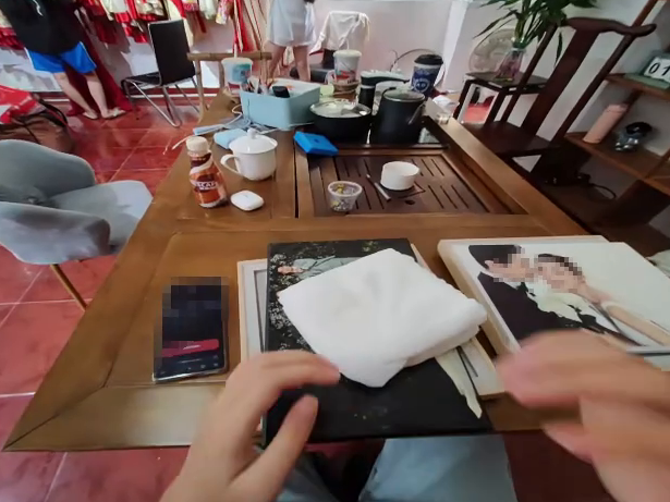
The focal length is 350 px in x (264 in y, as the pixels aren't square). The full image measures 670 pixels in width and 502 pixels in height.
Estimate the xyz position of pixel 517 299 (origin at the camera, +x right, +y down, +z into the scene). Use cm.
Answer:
(22.0, 7.8, 45.0)

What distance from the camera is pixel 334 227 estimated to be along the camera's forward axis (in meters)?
0.613

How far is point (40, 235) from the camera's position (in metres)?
0.835

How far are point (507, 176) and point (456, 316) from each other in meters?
0.633

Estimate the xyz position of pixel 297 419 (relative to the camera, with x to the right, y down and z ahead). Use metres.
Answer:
(-0.023, 0.129, 0.212)

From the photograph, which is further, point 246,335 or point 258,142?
point 258,142

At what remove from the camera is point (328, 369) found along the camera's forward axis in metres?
0.229

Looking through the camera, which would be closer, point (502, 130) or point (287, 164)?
point (287, 164)

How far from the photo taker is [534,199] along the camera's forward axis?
0.748 metres

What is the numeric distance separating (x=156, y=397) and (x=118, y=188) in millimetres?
1116

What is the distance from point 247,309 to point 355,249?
0.591 ft

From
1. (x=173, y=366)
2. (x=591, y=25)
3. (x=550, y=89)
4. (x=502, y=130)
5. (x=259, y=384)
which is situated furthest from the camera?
(x=502, y=130)

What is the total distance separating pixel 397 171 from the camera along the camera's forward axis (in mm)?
768

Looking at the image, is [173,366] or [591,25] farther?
[591,25]

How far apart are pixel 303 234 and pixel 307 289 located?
0.226 m

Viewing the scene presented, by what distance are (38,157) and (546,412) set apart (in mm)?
1407

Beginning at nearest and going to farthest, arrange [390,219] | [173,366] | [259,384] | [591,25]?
[259,384] → [173,366] → [390,219] → [591,25]

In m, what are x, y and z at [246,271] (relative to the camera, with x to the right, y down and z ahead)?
(-0.121, 0.036, 0.470)

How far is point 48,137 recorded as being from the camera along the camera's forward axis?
78.91 inches

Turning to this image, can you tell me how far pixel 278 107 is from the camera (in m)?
0.894

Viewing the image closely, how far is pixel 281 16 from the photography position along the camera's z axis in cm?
219.5

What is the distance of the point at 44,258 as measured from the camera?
911mm

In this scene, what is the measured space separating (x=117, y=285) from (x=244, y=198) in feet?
0.925
